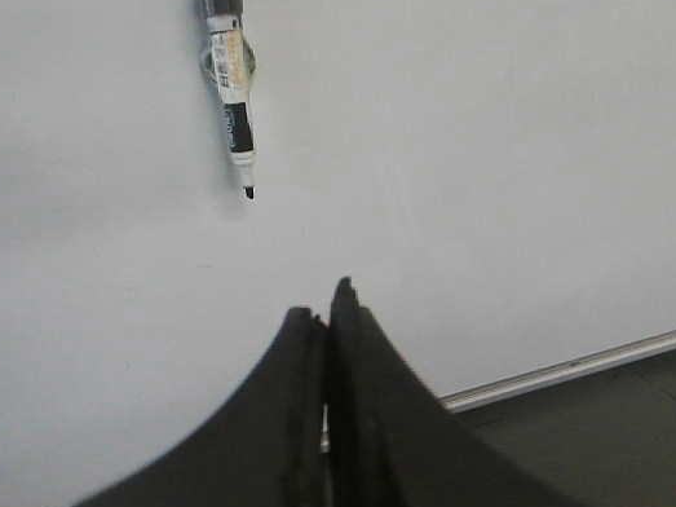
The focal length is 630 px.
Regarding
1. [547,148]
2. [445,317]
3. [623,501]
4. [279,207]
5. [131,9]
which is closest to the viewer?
[131,9]

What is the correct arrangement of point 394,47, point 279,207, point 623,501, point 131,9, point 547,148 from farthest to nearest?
point 623,501, point 547,148, point 279,207, point 394,47, point 131,9

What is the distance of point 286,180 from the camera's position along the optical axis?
0.404 meters

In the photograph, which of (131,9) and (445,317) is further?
(445,317)

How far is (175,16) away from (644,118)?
325 mm

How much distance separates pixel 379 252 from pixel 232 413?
363mm

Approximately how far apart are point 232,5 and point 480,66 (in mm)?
166

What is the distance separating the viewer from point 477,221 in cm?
45.1

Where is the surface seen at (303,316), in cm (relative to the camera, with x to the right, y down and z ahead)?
(-0.7, 1.2, 12.3)

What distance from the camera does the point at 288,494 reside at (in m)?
0.064

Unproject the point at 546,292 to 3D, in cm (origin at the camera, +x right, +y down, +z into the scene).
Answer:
(15.8, 3.0, 48.9)

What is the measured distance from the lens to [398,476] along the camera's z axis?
0.067 metres

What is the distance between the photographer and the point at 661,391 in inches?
49.36

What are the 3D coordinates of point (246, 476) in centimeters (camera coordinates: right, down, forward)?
(-0.9, 2.2, 6.6)

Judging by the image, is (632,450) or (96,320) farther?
(632,450)

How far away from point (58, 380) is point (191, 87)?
0.702ft

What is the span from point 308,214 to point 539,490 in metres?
0.357

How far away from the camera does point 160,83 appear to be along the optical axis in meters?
0.359

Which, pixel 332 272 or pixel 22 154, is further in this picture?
pixel 332 272

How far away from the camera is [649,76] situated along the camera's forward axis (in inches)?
17.11

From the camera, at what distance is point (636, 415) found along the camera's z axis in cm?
123.0

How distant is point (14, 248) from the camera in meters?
0.379

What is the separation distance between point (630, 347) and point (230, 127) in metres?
0.377
